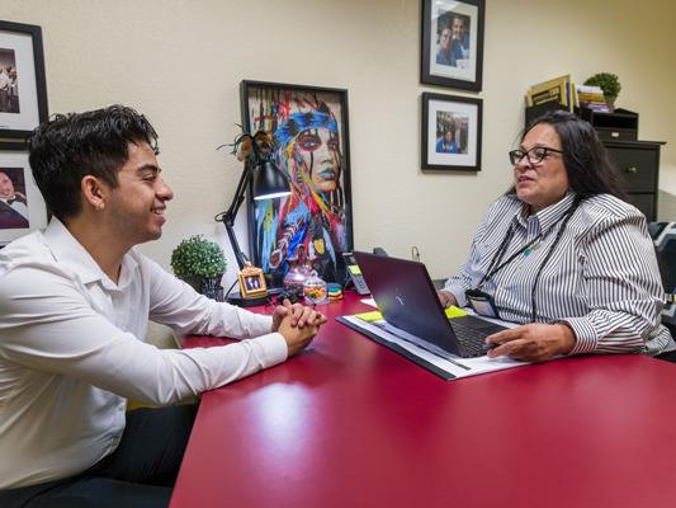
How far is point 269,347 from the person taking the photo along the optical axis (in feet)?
3.33

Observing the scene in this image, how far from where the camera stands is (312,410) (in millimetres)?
792

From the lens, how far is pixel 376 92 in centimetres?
205

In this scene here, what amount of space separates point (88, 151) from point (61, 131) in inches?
2.7

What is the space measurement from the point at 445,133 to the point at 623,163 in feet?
3.07

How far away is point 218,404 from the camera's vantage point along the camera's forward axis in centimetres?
84

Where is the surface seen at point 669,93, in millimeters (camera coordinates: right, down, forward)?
(2166, -1050, 2925)

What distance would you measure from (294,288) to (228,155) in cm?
59

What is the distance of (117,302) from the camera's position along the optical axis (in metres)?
1.07

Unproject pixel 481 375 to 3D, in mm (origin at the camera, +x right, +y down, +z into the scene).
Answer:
(293, 248, 924)

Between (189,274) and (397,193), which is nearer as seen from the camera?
(189,274)

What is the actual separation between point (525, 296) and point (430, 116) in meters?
1.14

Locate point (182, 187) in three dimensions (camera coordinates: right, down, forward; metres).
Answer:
(-0.59, -0.25, 1.75)

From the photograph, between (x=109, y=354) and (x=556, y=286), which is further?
(x=556, y=286)

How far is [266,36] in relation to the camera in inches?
72.0

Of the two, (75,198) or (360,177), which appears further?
(360,177)

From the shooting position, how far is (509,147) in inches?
94.8

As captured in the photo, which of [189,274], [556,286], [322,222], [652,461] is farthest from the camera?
[322,222]

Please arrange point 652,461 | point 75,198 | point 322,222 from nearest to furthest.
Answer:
point 652,461 < point 75,198 < point 322,222

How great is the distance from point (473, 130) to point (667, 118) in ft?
5.40

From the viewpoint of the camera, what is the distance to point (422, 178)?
7.21ft

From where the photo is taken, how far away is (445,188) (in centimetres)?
227

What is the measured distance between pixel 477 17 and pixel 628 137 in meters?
1.04
